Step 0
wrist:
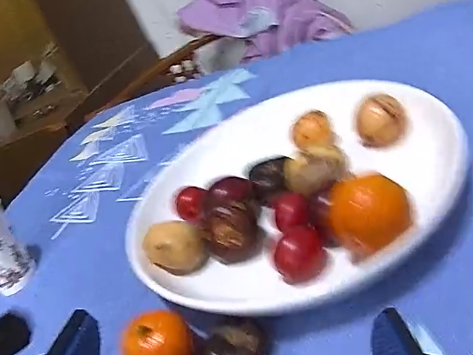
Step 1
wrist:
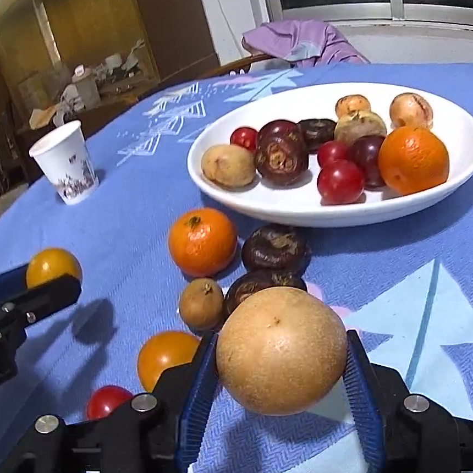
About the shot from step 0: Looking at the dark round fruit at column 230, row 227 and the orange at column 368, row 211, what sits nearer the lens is the orange.
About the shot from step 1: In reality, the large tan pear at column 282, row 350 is 4.2 centimeters wide.
